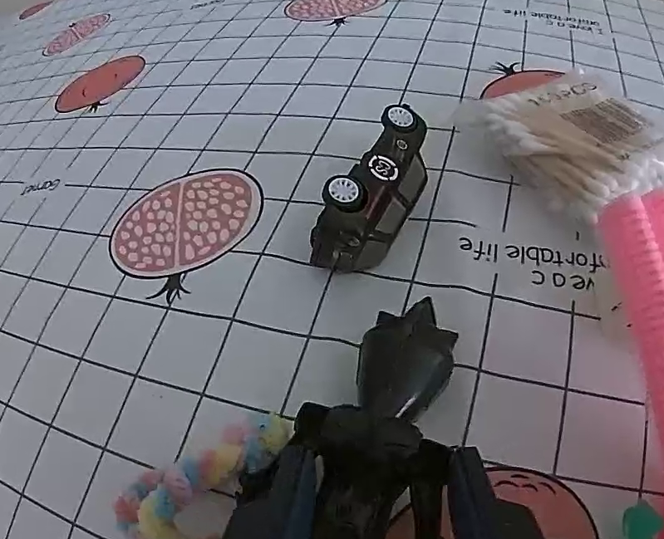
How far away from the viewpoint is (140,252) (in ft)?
0.692

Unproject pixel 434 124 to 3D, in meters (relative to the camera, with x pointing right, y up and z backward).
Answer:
(0.047, 0.069, -0.231)

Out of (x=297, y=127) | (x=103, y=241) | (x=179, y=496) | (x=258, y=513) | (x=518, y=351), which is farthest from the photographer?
(x=297, y=127)

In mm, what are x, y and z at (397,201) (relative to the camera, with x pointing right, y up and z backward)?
(22, 23, -173)

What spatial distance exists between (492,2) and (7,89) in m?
0.402

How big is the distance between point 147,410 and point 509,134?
0.170 metres

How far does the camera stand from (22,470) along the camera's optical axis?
0.518 ft

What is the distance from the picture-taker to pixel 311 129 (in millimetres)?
241

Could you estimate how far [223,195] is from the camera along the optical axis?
0.222 metres

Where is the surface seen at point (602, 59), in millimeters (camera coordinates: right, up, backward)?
(156, 131, -257)

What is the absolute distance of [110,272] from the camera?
0.207 m

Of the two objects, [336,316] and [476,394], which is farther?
[336,316]

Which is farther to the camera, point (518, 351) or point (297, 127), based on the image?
point (297, 127)

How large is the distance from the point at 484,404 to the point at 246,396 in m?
0.077

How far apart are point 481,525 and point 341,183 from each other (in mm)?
117

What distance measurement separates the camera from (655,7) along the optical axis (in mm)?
302

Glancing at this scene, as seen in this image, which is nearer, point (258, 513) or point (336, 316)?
point (258, 513)

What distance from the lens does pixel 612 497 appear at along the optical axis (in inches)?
4.86

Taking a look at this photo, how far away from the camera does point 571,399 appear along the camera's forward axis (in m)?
0.144

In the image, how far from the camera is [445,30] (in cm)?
28.9

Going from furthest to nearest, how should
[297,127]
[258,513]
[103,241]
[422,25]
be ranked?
[422,25] → [297,127] → [103,241] → [258,513]

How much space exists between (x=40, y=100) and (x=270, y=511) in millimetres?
371

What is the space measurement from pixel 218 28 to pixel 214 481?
12.35 inches
